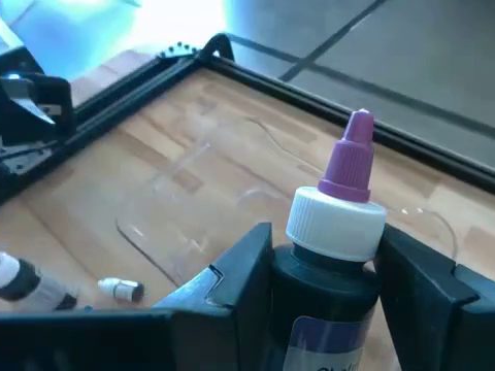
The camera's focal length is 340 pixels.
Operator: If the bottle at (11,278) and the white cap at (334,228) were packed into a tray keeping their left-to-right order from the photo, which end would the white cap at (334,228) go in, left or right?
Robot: right
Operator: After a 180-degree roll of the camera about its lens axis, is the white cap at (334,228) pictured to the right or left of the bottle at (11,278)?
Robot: left
